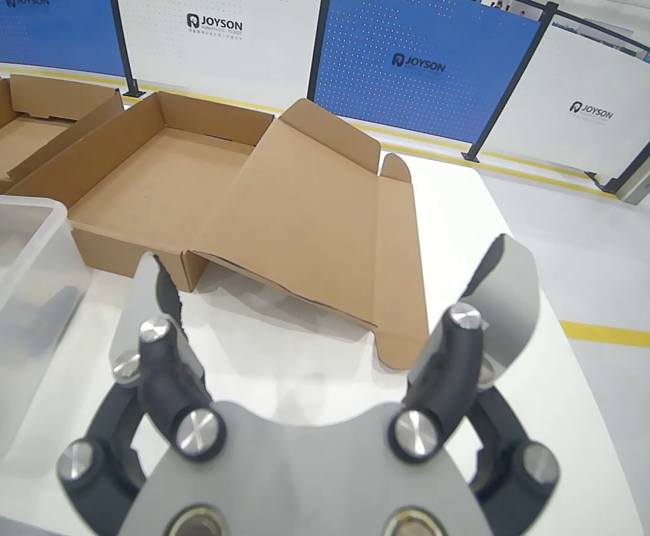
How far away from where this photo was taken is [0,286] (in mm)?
173

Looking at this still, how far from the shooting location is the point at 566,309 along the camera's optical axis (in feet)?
4.795

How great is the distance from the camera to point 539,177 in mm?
2343

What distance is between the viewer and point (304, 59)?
1.984m

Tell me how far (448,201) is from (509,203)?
1.875 m

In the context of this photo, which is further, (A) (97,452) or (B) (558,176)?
(B) (558,176)

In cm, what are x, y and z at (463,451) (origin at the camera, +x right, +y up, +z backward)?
(12.2, -16.2, -26.7)

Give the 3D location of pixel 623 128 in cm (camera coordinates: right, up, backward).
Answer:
(239.1, 109.6, -211.5)

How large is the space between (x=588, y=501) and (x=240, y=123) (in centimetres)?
63.5

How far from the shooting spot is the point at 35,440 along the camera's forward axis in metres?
0.205

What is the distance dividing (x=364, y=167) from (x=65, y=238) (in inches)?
17.04

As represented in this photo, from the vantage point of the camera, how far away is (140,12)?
5.734 ft

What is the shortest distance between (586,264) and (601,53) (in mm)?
1485

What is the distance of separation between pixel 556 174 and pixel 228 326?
124.72 inches

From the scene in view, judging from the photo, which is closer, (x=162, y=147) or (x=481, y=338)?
(x=481, y=338)

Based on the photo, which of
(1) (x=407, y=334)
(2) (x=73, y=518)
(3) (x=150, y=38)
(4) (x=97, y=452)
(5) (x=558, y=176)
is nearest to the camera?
(4) (x=97, y=452)

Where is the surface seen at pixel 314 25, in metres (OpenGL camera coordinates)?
(-0.068, 1.690, -1.815)

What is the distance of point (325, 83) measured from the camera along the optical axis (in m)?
2.121

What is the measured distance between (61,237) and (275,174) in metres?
0.238

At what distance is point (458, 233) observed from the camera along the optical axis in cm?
45.7

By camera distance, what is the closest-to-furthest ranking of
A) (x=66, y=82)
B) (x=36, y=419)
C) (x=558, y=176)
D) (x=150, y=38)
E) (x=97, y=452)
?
(x=97, y=452) → (x=36, y=419) → (x=66, y=82) → (x=150, y=38) → (x=558, y=176)

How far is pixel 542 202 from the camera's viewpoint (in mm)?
2097

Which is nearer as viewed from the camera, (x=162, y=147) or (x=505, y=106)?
(x=162, y=147)
